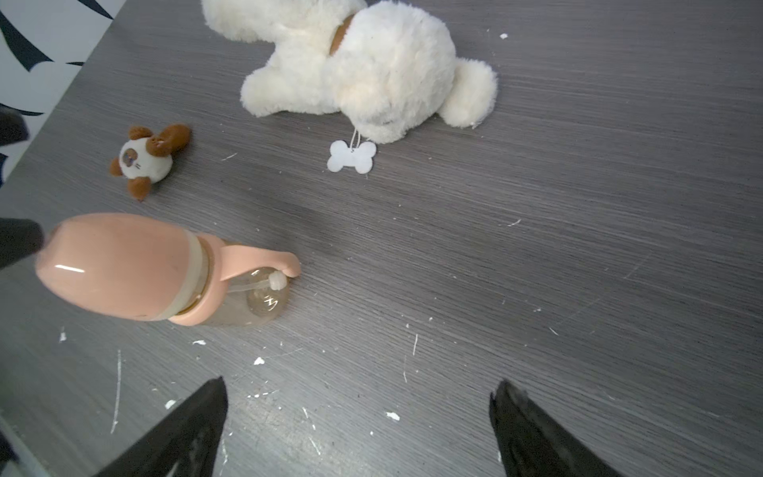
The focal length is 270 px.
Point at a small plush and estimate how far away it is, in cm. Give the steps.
Position in the image: (144, 161)
Edges: (128, 140), (170, 168)
Size in pixels = √((170 − 128)² + (168 − 140)²) = 50 px
Physical size ≈ 6.5 cm
Distance = focal length × physical size ÷ size in pixels = 270 × 6.5 ÷ 50 = 35.1 cm
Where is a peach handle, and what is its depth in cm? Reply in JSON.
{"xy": [242, 259], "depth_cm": 18.7}
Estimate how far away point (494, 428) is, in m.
0.093
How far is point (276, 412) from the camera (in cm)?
24.6
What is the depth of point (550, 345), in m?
0.210
